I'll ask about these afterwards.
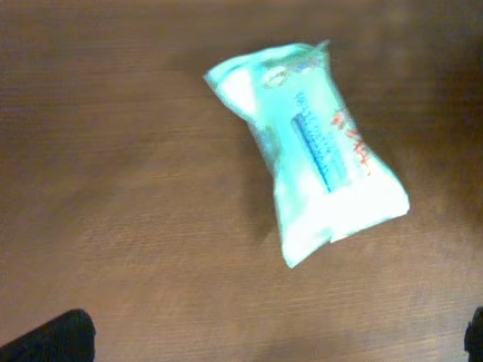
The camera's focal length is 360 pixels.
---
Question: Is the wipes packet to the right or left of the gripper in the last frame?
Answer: Right.

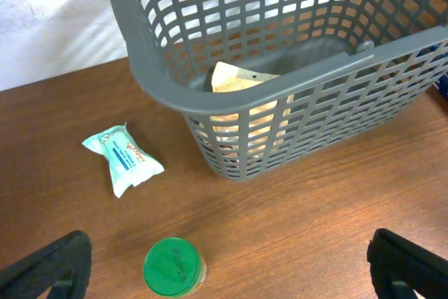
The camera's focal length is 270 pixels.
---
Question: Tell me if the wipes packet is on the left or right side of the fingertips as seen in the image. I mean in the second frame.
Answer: Left.

